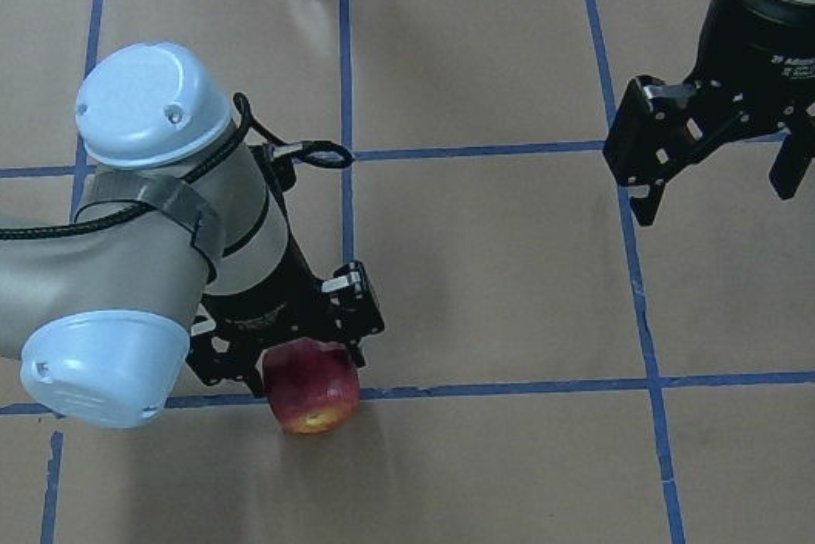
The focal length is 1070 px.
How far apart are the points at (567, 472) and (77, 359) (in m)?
0.46
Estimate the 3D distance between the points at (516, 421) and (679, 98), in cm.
33.9
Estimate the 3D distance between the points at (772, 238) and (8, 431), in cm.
66.8
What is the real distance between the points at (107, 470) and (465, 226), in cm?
37.5
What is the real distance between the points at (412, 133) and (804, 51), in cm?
49.4
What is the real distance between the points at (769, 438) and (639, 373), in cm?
11.2
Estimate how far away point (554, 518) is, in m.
0.83
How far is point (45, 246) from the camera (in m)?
0.54
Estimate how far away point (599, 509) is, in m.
0.83
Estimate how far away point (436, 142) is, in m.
0.98
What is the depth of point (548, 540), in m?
0.83
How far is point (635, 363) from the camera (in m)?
0.88
